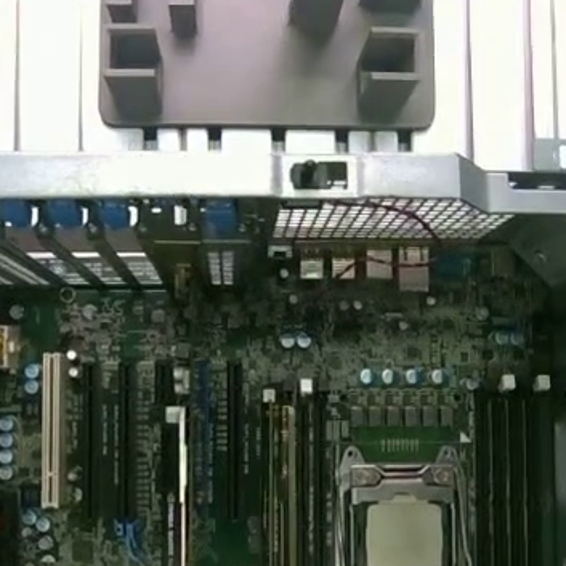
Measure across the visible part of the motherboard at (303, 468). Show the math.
Actual size ≈ 31.5 cm
Edge pixels: (2, 482), (548, 457)
Size in pixels = √((548 − 2)² + (482 − 457)²) = 547 px
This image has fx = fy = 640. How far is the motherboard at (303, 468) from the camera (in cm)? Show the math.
Distance from the camera = focal length × actual size / size in pixels = 640 × 31.5 / 547 = 36.9 cm
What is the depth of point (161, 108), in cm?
38.3
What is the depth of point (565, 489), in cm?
36.5
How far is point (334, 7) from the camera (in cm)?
37.7
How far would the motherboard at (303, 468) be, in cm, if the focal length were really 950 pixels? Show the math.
Distance from the camera = focal length × actual size / size in pixels = 950 × 31.5 / 547 = 54.7 cm
